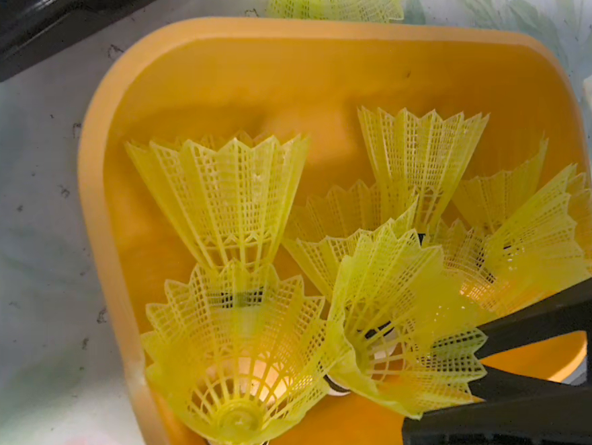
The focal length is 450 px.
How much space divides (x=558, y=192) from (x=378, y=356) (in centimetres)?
13.5

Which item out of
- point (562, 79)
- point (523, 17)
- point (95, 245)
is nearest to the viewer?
point (95, 245)

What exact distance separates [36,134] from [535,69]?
22.3 centimetres

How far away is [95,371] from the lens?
0.609 ft

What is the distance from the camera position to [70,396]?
181 millimetres

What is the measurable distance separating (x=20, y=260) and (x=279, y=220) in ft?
0.302

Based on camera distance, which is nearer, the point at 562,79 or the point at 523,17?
the point at 562,79

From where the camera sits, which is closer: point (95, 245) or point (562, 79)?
point (95, 245)

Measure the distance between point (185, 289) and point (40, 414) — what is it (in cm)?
7.3

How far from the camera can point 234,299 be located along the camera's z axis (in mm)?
171

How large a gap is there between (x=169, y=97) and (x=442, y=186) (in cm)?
12.2

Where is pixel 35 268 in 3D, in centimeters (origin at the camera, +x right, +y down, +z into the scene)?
(-9.2, 1.7, 18.2)

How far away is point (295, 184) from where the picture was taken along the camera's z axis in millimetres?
175

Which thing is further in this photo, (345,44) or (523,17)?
(523,17)

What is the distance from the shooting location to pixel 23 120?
0.186m

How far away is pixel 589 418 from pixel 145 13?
0.211m

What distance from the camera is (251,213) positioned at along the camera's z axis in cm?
16.5

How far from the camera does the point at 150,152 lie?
15.5cm

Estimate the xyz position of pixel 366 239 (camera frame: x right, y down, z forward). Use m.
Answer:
(0.024, 0.006, 0.146)

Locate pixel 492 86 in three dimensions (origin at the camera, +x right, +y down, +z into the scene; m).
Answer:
(0.107, -0.068, 0.237)

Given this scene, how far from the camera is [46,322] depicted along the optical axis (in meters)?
0.181

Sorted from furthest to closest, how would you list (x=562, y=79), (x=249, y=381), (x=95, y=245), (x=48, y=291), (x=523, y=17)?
(x=523, y=17)
(x=562, y=79)
(x=48, y=291)
(x=249, y=381)
(x=95, y=245)

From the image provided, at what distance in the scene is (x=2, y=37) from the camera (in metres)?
0.161
